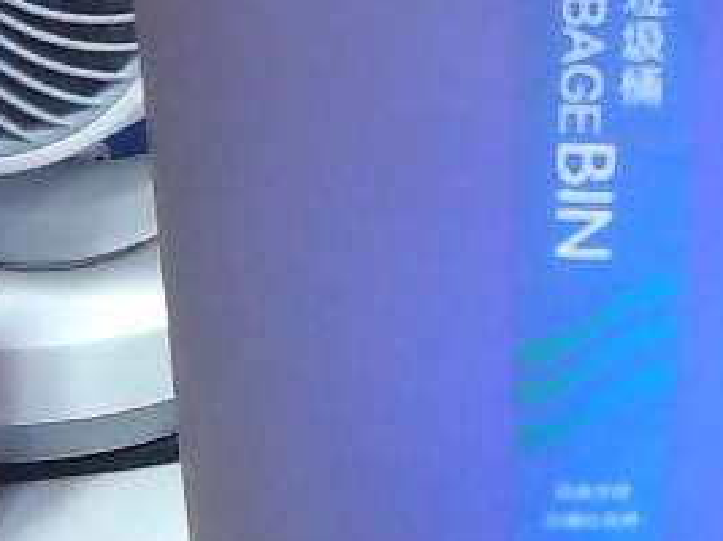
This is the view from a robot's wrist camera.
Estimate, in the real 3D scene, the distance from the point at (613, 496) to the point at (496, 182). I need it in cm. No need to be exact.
6 centimetres

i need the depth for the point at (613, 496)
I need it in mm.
204 millimetres

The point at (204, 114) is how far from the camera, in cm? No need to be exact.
21 centimetres

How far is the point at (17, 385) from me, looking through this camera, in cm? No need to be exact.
45 centimetres

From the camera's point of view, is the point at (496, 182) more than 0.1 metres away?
yes

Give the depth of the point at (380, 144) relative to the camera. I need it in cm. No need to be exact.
19 centimetres

